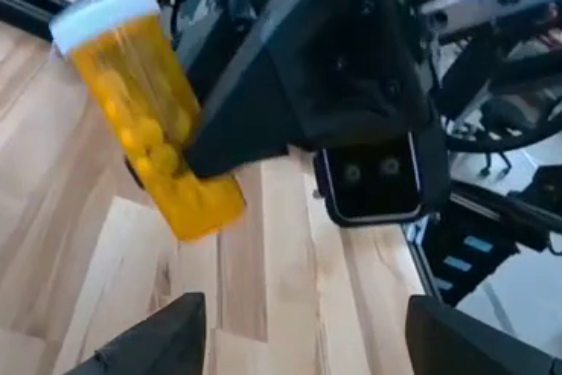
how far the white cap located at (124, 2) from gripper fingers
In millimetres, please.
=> around 85 millimetres
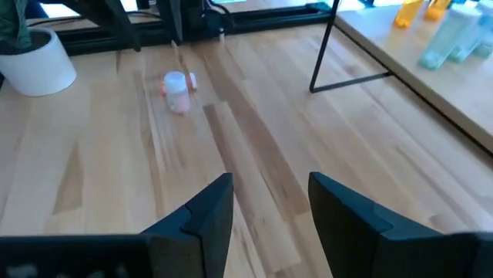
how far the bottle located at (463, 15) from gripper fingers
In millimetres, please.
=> around 268 millimetres
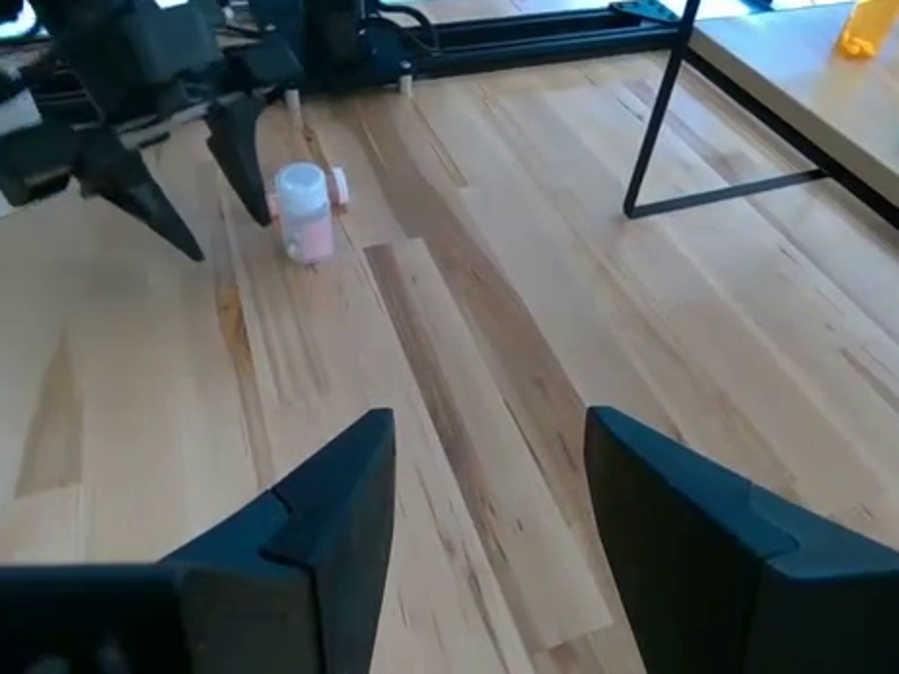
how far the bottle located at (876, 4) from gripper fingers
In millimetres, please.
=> around 378 millimetres
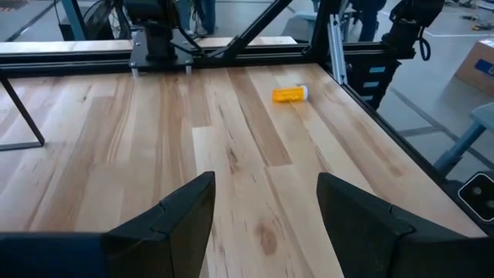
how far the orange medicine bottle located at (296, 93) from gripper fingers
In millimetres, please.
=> around 376 millimetres
